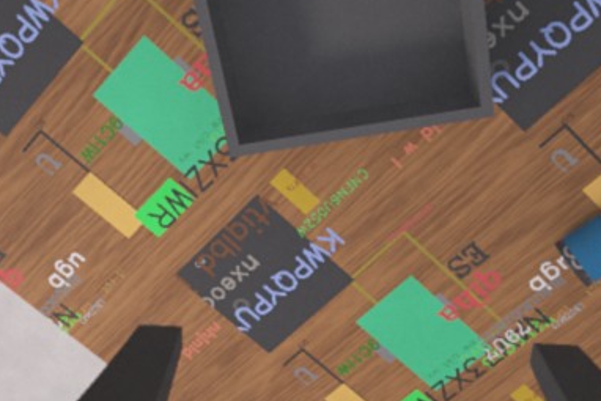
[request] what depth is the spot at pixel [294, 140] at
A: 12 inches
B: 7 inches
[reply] A
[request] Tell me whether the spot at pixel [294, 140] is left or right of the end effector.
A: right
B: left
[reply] B
